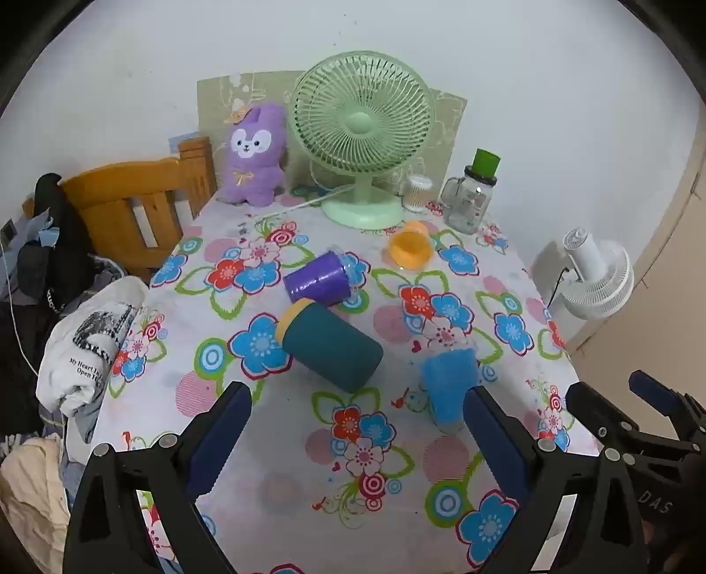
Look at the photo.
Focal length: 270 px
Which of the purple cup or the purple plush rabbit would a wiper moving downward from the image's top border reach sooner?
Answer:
The purple plush rabbit
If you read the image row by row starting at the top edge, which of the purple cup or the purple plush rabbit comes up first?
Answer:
The purple plush rabbit
